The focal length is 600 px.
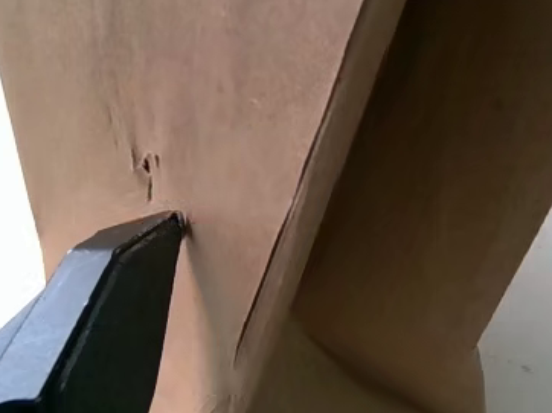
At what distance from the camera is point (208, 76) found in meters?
0.09

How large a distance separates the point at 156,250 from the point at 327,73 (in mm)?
39

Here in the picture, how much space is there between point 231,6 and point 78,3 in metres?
0.05

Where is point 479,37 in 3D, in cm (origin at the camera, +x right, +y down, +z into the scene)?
(2.7, -2.3, 7.8)

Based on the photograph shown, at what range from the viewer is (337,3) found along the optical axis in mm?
63

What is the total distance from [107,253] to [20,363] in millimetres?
18

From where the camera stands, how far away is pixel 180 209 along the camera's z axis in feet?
0.35

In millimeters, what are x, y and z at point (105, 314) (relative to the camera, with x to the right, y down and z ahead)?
(-20, 13, 72)

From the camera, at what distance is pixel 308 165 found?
7.2 centimetres

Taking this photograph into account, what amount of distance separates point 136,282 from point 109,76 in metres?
0.05

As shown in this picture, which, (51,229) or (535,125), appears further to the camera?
(51,229)

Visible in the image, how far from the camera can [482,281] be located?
0.316 ft

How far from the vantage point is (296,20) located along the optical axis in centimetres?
6.9

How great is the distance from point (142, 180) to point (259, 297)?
45 millimetres

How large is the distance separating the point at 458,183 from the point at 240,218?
0.03 meters

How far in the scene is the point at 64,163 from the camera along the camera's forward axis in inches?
6.01

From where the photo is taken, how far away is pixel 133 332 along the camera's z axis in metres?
0.08

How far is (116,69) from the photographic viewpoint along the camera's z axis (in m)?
0.12

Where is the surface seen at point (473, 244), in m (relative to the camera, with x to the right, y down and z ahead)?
(0.031, 0.006, 0.094)

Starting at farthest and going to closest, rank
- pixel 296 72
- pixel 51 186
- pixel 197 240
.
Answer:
pixel 51 186
pixel 197 240
pixel 296 72

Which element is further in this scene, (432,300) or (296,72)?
(432,300)

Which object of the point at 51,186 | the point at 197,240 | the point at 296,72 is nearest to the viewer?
the point at 296,72
